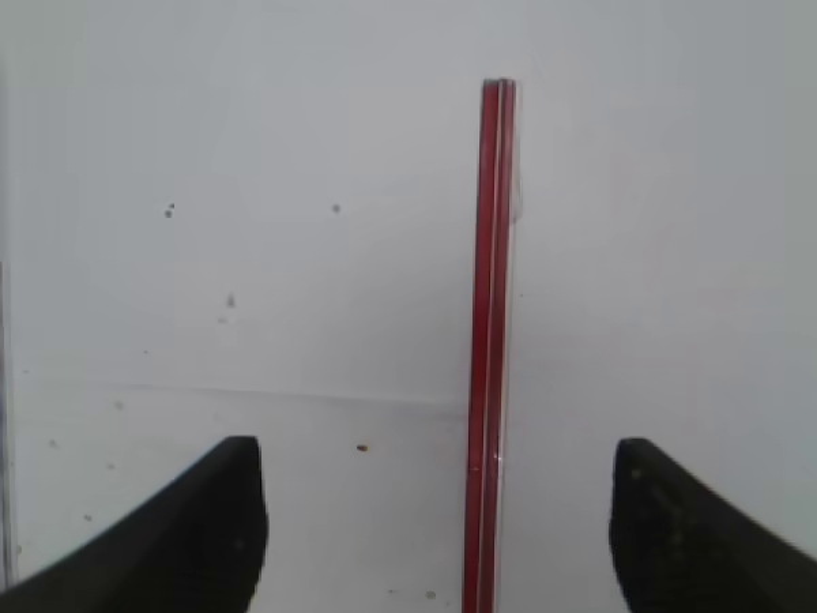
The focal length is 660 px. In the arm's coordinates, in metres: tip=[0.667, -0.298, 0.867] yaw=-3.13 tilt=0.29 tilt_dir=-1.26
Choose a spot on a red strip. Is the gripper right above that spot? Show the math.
Red strip: pixel (493, 354)
Spot straight below the gripper: (462, 376)
Error right in the image ≈ 0.010 m
Error up in the image ≈ 0.007 m
Image right, in the arm's axes = (cos(yaw), sin(yaw)) = (cos(-3.13), sin(-3.13)) = (-1.000, -0.012)
Image up, in the arm's axes = (-sin(yaw), cos(yaw)) = (0.012, -1.000)
Move = error right × image right + error up × image up = 0.010 × (-1.000, -0.012) + 0.007 × (0.012, -1.000) = (-0.010, -0.007) m
Goal = tip + move = (0.667, -0.298) + (-0.010, -0.007) = (0.657, -0.305) m
Length of the move = √((-0.010)² + (-0.007)²) = 0.012 m
Lined up (within 0.02 m)? 0.012 < 0.02, so yes
